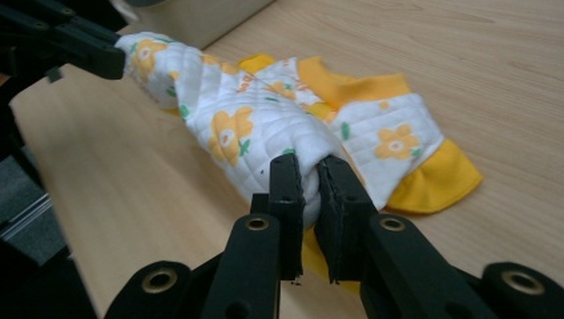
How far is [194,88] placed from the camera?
0.177 metres

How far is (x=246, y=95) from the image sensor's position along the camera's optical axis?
0.170m

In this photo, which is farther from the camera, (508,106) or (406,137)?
(508,106)

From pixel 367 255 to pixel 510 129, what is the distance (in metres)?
0.200

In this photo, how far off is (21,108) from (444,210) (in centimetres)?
53.3

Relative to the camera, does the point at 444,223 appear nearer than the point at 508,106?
Yes

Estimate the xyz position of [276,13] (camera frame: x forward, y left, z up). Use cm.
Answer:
(39.2, 0.8, 19.8)

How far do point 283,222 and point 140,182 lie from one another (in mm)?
228

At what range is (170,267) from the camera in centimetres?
5.7

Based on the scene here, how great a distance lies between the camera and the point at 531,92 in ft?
0.716

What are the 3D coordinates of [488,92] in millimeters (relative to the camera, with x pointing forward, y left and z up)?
(228, -165, 53)

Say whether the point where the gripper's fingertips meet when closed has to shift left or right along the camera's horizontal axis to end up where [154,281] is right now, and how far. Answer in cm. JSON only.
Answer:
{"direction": "left", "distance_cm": 3.3}

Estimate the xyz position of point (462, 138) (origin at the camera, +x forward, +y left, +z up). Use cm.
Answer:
(20.9, -13.1, 1.5)

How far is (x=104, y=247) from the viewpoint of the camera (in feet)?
0.747

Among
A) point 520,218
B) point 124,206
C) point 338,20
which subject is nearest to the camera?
point 520,218

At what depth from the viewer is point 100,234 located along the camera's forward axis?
0.776 ft

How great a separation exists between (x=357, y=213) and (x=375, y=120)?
15.2 centimetres

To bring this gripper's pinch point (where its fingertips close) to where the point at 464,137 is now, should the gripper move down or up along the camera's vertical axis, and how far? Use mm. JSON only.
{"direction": "up", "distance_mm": 22}

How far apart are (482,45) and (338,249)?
0.922 feet

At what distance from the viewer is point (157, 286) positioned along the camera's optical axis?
5.3 centimetres

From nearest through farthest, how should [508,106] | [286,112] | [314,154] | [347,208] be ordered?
[347,208]
[314,154]
[286,112]
[508,106]

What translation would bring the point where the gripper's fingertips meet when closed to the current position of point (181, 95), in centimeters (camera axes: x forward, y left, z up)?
(6.1, 6.9, 4.5)

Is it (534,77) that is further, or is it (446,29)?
(446,29)

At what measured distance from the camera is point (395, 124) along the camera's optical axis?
0.666 feet

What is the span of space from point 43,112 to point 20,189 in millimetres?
1318

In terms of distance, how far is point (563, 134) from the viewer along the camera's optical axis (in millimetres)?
192

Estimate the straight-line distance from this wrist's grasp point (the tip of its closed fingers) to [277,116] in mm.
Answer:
39
